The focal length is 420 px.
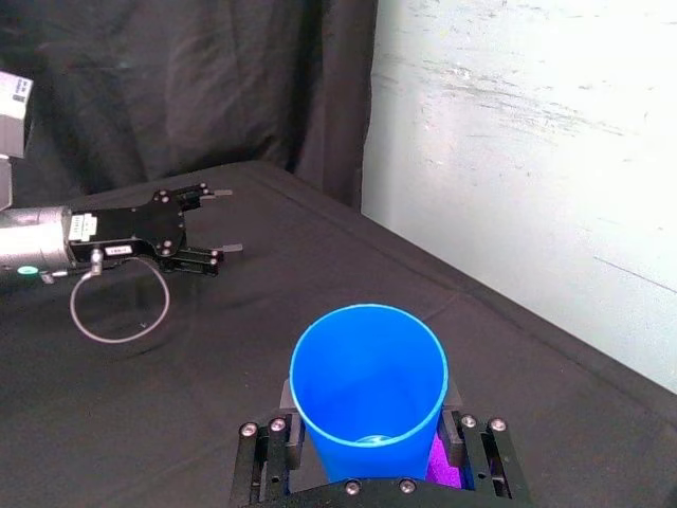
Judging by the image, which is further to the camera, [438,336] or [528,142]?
[528,142]

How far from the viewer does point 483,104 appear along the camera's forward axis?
2.394 ft

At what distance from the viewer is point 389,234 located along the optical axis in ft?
2.044

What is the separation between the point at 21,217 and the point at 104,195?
42.9 cm

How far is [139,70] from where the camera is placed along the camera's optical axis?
0.703 meters

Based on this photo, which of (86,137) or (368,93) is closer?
(86,137)

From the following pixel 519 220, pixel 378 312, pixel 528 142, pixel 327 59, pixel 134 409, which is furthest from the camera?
pixel 327 59

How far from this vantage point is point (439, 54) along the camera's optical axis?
77.1cm

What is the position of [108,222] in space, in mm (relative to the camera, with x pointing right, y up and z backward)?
(-215, 35, -381)

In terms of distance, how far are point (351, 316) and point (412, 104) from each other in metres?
0.787

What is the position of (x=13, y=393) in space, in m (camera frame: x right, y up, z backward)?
(-0.301, -0.121, -0.377)

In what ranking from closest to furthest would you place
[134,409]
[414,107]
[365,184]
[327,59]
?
[134,409], [327,59], [414,107], [365,184]

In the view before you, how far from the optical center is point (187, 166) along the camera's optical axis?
82.4 centimetres

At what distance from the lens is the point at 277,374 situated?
1.302 ft

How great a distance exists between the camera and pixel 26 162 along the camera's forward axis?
67.7 cm

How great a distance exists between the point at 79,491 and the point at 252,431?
0.244 m

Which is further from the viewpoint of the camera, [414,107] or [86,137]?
[414,107]

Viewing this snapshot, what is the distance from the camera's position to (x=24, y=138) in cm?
27.9

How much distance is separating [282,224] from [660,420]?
505 millimetres

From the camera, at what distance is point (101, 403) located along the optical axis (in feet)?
1.205

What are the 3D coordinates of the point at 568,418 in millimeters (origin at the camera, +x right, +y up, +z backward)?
(193, -135, -354)

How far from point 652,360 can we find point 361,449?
2.228 ft

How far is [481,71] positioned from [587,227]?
0.316m
